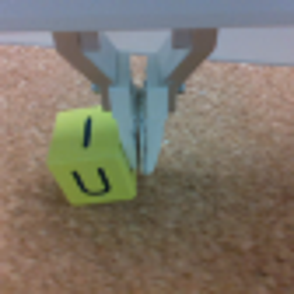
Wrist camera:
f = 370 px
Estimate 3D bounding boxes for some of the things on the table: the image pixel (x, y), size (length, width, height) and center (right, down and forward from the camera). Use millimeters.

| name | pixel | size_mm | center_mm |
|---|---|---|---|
| yellow-green cube | [85, 155] | [38, 32, 41] | [-25, 6, 184] |

